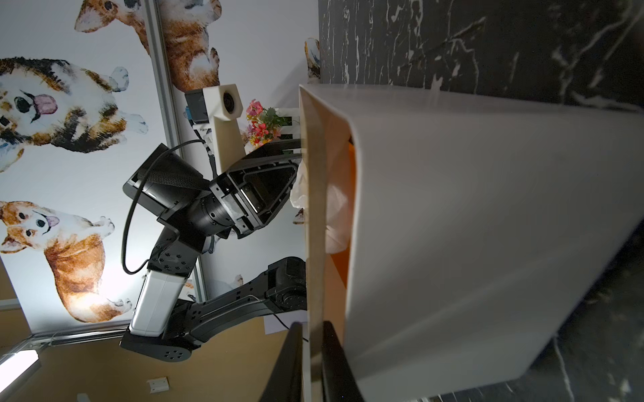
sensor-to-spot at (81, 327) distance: 29.2 inches
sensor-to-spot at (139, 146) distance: 25.1 inches
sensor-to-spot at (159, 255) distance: 12.9 inches
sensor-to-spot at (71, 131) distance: 24.0 inches
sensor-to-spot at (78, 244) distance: 26.9 inches
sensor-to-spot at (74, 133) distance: 24.1 inches
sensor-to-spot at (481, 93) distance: 5.2 inches
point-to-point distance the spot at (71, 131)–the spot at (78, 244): 12.3 inches
